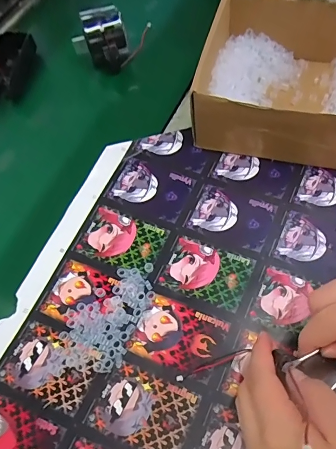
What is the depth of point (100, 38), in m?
0.45
